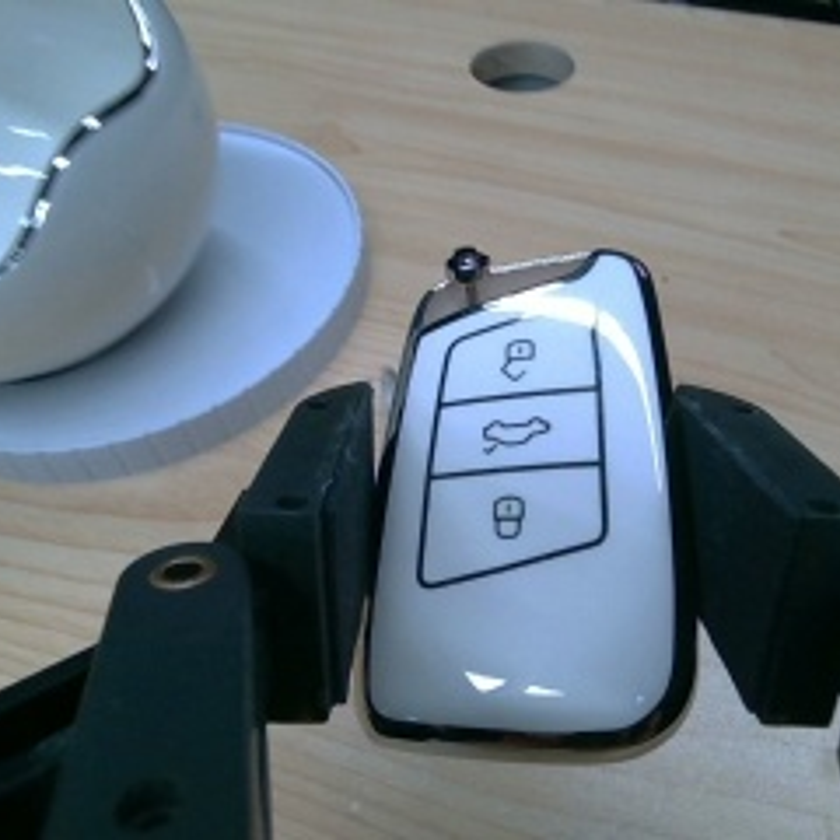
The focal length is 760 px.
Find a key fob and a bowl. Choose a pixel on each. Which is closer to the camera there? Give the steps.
Key fob: at (530, 617), depth ≈ 8.9 cm
Bowl: at (22, 271), depth ≈ 17.5 cm
Depths: 8.9 < 17.5
Answer: key fob
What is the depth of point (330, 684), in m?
0.080
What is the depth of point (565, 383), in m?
0.109
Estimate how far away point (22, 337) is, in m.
0.190
